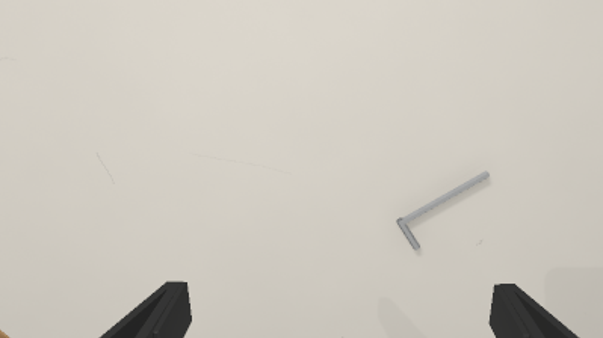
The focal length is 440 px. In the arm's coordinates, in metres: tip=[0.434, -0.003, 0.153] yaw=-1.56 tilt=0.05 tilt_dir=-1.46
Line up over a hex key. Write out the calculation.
Hex key: pixel (434, 204)
Where the gripper would land: (330, 171)
Offset right in the picture ~ 0.044 m
Offset up in the picture ~ -0.013 m
Picture right, in the arm's axes = (cos(yaw), sin(yaw)) = (cos(-1.56), sin(-1.56)) = (0.011, -1.000)
Picture up, in the arm's axes = (-sin(yaw), cos(yaw)) = (1.000, 0.011)
Move = offset right * picture right + offset up * picture up = 0.044 * (0.011, -1.000) + (-0.013) * (1.000, 0.011) = (-0.013, -0.044) m
New position = tip + move = (0.434, -0.003) + (-0.013, -0.044) = (0.421, -0.047) m
Length of the move = sqrt((-0.013)**2 + (-0.044)**2) = 0.046 m
Already lined up (within 0.02 m)? 0.046 >= 0.02, so no
